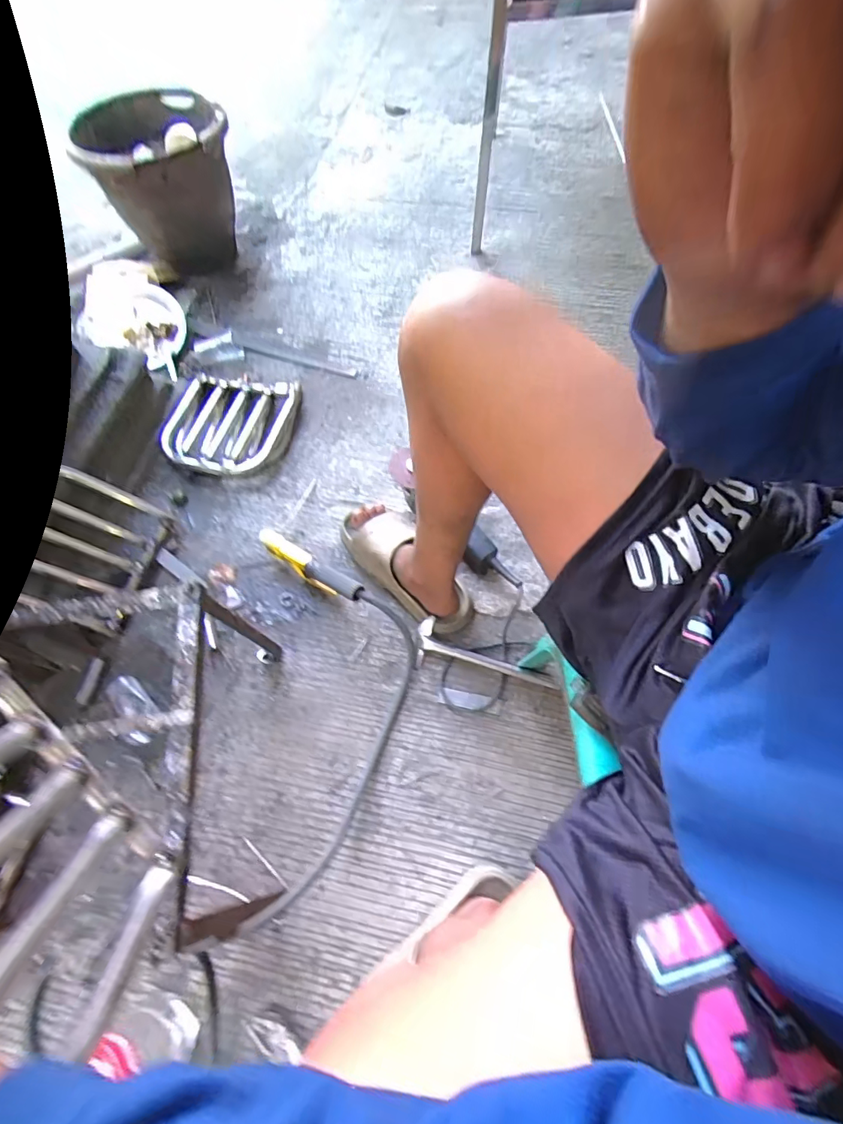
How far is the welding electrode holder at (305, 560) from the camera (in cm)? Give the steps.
Edge pixels: (258, 536), (360, 597)
Actual size: about 20.9 cm
Size in the image = sqrt((360 - 258)^2 + (597 - 536)^2) = 119 px
Focal length: about 480 px
Distance = focal length * actual size / size in the image = 480 * 20.9 / 119 = 84.3 cm
